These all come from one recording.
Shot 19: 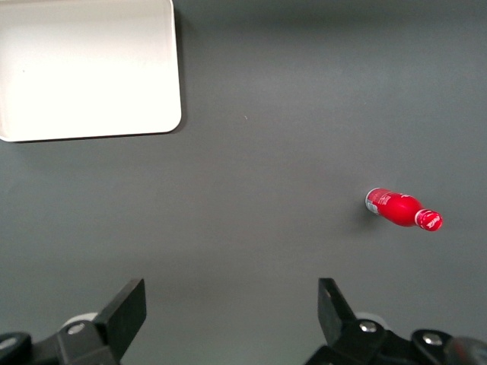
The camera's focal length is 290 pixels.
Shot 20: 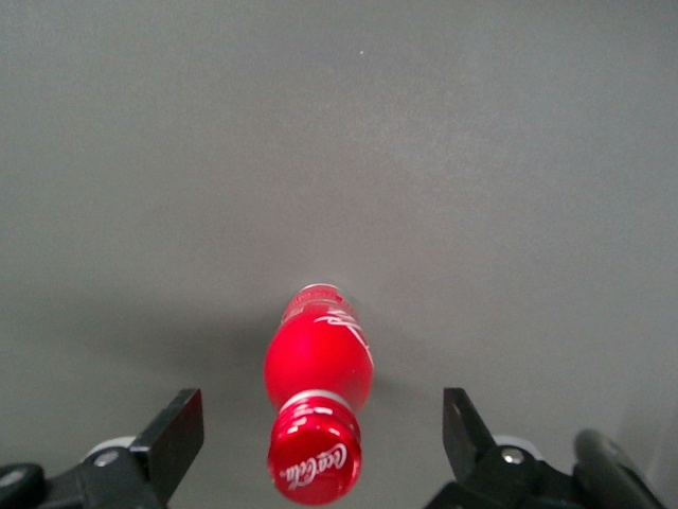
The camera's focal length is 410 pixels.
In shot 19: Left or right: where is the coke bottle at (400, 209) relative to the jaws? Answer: Should be right.
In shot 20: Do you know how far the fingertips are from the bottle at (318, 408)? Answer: roughly 3.9 centimetres
